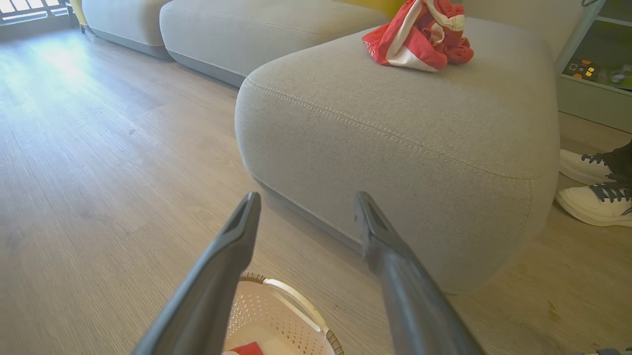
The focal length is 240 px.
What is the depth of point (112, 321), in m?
0.436
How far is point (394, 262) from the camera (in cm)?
7.3
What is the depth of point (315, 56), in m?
0.485
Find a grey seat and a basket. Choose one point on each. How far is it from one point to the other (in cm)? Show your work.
Grey seat: at (395, 128), depth ~ 33.4 cm
Basket: at (277, 315), depth ~ 39.8 cm
Difference across the image ~ 34.5 cm
Depth difference = 39.8 - 33.4 = 6.4 cm
Total distance = sqrt(difference across the image**2 + depth difference**2) = sqrt(34.5**2 + 6.4**2) = 35.1 cm
